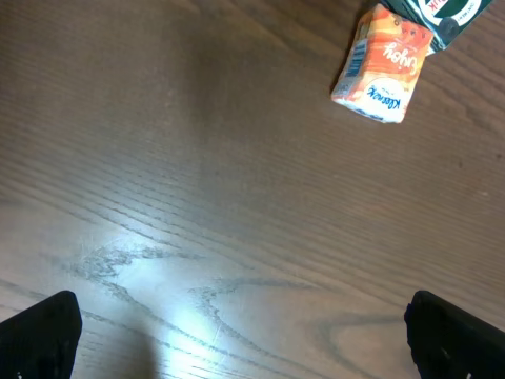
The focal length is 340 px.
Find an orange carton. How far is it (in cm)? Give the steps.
Pixel: (375, 88)
Endpoints: (351, 52), (417, 77)
Span in the image = √((417 - 351)² + (77 - 52)²) = 71 px
True span ≈ 5.2 cm
Distance from the camera = focal length · true span / span in the image = 340 · 5.2 / 71 = 24.9 cm
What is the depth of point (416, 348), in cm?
9.0
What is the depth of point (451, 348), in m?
0.076
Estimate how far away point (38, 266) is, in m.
0.264
